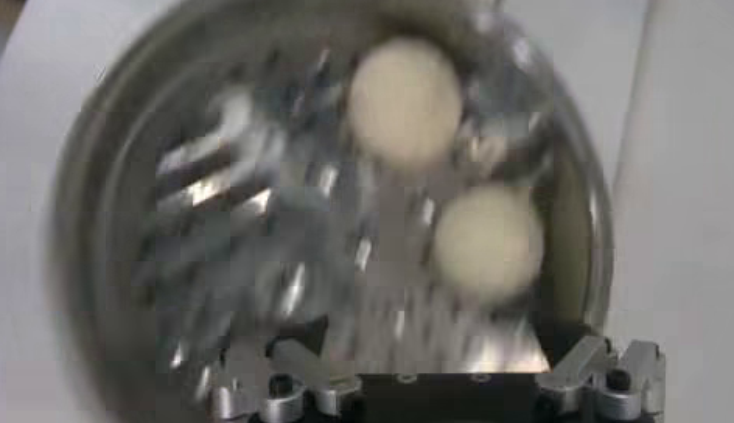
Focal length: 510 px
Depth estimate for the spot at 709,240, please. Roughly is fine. It's about 18 in away.
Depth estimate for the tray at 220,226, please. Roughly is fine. It's about 12 in away.
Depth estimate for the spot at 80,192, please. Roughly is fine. It's about 10 in away.
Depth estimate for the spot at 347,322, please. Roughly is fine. It's about 13 in away.
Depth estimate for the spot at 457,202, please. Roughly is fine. It's about 13 in away.
